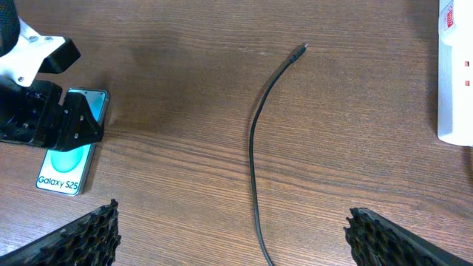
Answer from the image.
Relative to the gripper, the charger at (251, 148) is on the right.
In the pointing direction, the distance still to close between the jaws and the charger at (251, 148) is 18.7 cm.
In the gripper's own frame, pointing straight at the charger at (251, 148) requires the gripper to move down.
